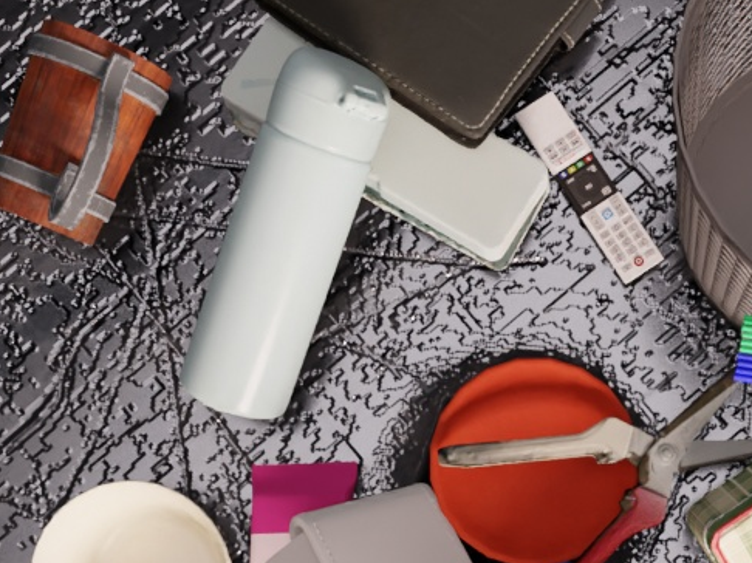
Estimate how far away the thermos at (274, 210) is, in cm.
81.0
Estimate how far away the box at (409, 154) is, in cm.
85.1
